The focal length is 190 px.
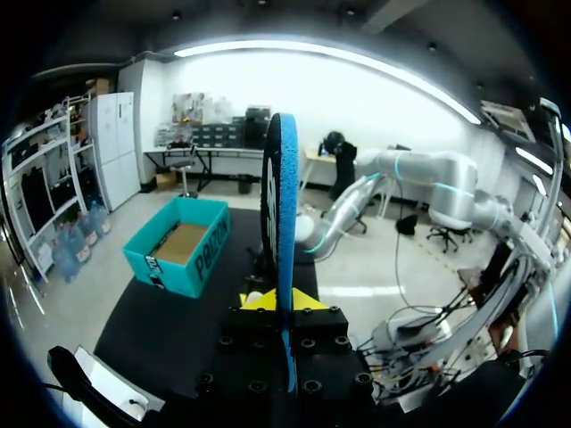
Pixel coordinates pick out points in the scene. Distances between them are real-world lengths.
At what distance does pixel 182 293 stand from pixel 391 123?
3.665 meters

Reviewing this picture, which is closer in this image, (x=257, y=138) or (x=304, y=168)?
(x=257, y=138)

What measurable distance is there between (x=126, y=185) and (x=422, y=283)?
4528mm

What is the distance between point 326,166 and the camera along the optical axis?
3175 millimetres

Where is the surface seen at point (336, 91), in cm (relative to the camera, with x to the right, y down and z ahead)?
(83.5, -211.4, 252.1)

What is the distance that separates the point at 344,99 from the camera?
8.465 ft

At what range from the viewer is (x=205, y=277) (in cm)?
59.7

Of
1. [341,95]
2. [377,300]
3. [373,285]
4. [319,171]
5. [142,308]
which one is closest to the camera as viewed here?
[142,308]

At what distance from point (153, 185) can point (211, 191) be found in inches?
50.98

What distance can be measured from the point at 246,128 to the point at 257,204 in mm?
1148

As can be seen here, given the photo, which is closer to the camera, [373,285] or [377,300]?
[377,300]

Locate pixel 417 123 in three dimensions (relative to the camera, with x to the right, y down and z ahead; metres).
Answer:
(2.473, -1.809, 2.589)

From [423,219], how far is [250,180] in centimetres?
335.3

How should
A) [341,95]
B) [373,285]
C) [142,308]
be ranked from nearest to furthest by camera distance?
[142,308] < [373,285] < [341,95]

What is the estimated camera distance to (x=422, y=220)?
9.756 ft

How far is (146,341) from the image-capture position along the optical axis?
35.1 cm

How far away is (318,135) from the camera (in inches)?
114.34

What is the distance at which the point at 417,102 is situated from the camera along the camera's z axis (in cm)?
239.0

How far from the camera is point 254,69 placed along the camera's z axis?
2376 millimetres

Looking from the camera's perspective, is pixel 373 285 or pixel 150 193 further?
pixel 150 193

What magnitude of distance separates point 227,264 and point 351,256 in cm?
162.0

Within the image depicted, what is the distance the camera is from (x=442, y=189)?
324mm

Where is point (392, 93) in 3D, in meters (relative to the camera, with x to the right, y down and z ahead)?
(1.880, -2.239, 2.402)
